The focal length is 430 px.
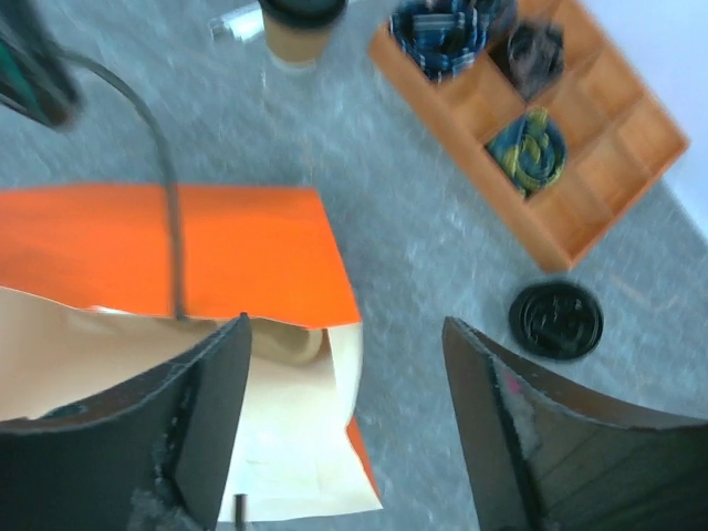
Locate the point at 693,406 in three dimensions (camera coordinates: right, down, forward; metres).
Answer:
(0.440, 0.181, 0.552)

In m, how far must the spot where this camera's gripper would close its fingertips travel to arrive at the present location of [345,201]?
0.35

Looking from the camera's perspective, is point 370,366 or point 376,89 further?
point 376,89

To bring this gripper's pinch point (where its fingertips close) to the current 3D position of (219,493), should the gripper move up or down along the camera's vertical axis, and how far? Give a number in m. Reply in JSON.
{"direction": "down", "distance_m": 0.039}

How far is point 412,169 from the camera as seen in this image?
509mm

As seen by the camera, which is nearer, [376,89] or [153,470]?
[153,470]

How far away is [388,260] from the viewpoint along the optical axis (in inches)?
19.11

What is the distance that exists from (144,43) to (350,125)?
237 millimetres

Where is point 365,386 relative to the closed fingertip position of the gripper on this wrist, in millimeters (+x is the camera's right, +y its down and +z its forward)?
(16, 106, 309)

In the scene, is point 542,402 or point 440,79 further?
point 440,79

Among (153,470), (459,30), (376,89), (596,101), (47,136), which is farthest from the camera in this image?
(596,101)

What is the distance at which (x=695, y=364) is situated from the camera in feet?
1.85

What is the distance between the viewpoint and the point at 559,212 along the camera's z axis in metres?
0.54

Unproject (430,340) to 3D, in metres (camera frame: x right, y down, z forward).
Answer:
(0.088, 0.082, 0.483)

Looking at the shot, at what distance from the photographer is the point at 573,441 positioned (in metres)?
0.06

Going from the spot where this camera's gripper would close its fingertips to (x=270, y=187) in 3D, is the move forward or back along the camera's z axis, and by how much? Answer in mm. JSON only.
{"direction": "forward", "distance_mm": 308}

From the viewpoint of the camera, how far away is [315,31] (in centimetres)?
41.2

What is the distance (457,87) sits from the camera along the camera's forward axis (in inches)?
21.10

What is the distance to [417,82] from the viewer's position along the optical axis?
48.2 cm

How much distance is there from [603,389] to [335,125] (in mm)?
453

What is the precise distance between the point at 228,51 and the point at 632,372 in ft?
2.03

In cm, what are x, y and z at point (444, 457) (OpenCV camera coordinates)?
(10.0, 20.7, 46.6)

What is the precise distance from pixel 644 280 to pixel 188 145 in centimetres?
58.6

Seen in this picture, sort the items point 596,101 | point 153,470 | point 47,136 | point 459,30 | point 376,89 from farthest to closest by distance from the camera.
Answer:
point 596,101 → point 376,89 → point 459,30 → point 47,136 → point 153,470

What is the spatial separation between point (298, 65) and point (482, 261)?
310mm

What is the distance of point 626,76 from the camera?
22.03 inches

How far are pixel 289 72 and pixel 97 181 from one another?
237mm
